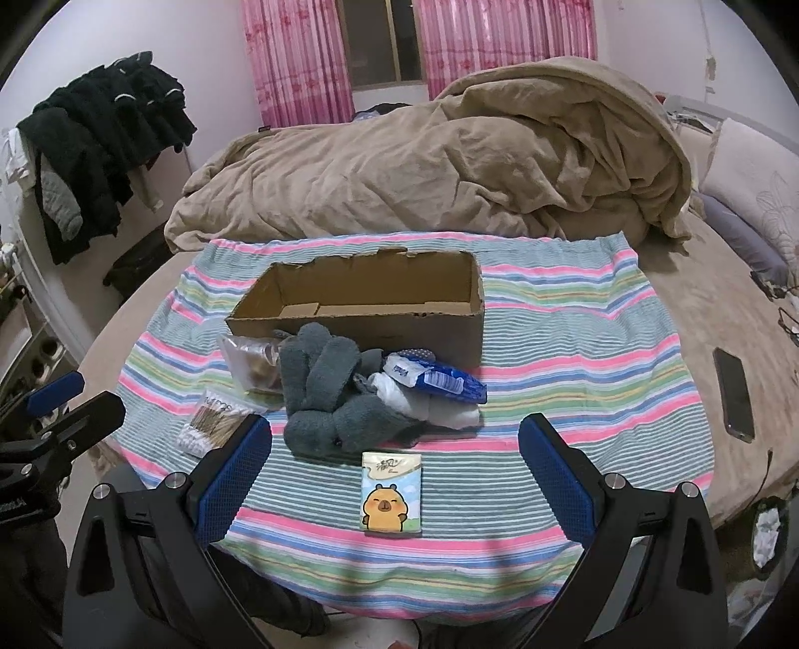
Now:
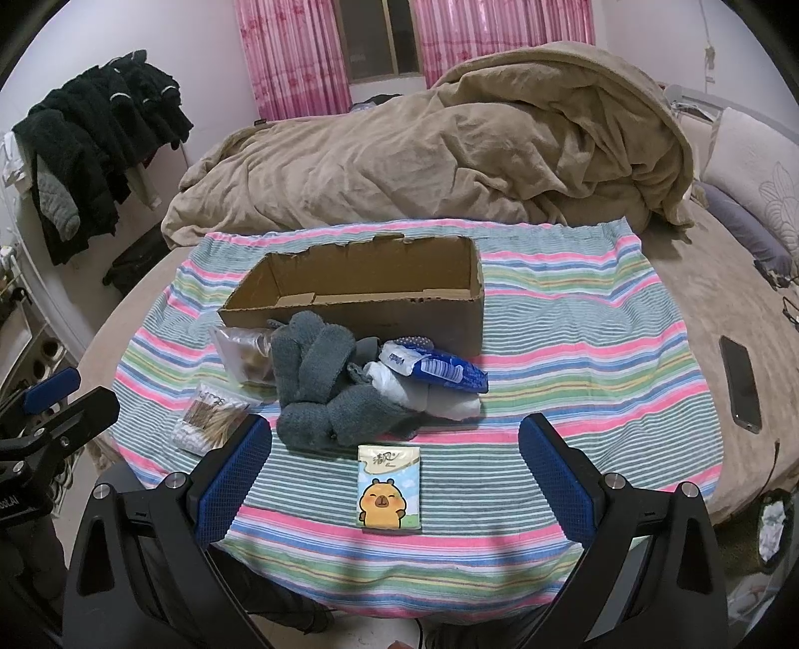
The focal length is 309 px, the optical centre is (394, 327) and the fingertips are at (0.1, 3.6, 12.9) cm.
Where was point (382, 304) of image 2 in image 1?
[386, 317]
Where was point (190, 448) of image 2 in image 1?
[196, 453]
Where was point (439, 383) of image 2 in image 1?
[440, 394]
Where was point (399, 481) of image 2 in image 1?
[401, 487]
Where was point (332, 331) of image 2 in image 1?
[338, 343]
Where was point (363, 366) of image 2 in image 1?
[368, 376]
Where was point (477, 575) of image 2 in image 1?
[474, 577]
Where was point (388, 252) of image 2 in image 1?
[391, 266]
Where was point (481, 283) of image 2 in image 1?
[482, 299]
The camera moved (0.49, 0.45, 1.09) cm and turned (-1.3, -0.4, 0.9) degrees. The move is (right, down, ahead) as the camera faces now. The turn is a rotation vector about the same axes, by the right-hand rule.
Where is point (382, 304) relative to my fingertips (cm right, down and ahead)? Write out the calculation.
In image 1: (386, 317)
Lens distortion: small
With the camera's turn undone = (386, 317) rotated by (1.3, 0.4, -0.9) degrees = (388, 310)
Shift in x = 388 - 382 = 6 px, too small to triangulate
Depth ≈ 24.1 cm
Right of the camera = (x - centre x) · depth / focal length = (382 - 394) · 24.1 / 309 = -0.9 cm
Down from the camera = (y - centre y) · depth / focal length = (304 - 327) · 24.1 / 309 = -1.8 cm
From the fingertips = (right, down, depth) - fingertips = (-0.9, -1.8, 24.1) - (0.1, 3.6, 12.9) = (-1.0, -5.4, 11.2) cm
Between the fingers? no
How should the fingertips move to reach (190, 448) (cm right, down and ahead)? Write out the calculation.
In image 1: (196, 453)
Lens distortion: too large to triangulate
Depth ≈ 22.6 cm
Right of the camera ≈ -19.2 cm
Down from the camera ≈ 11.3 cm
From the fingertips = (right, down, depth) - fingertips = (-19.2, 11.3, 22.6) - (0.1, 3.6, 12.9) = (-19.3, 7.7, 9.7) cm
Between the fingers? no
